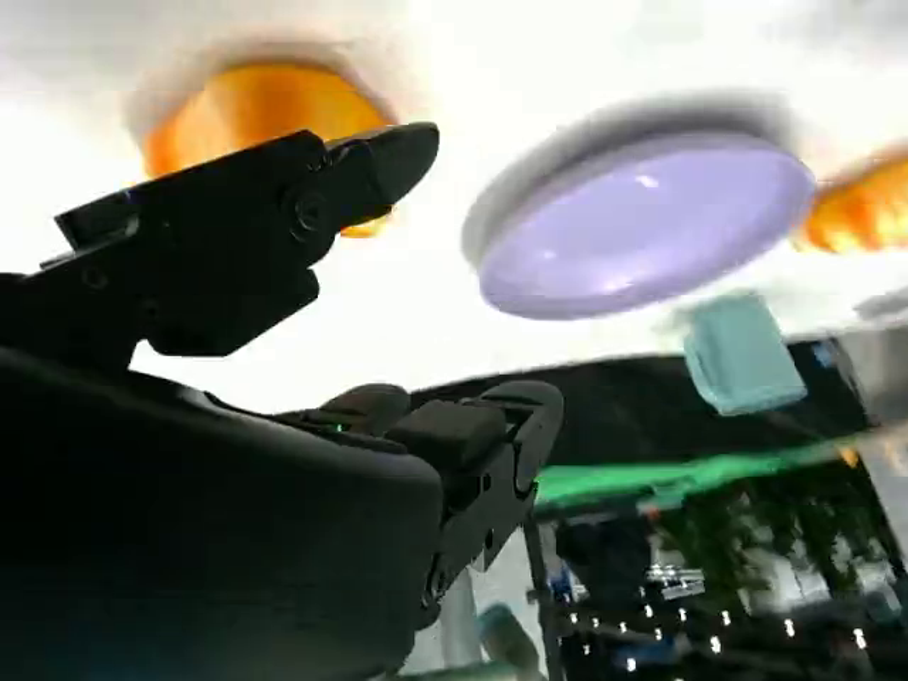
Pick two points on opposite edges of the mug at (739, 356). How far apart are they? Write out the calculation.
Real size ≈ 8.6 cm
Edge pixels: (693, 379), (780, 338)
Apparent size = √((780 − 693)² + (379 − 338)²) = 96 px
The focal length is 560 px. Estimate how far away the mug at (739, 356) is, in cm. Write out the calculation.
Depth = focal length × real size / apparent size = 560 × 8.6 / 96 = 50.2 cm
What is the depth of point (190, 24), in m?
0.178
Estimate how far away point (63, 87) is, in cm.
19.1
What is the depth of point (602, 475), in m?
0.947
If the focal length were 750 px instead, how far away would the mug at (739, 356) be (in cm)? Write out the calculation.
Depth = focal length × real size / apparent size = 750 × 8.6 / 96 = 67.2 cm
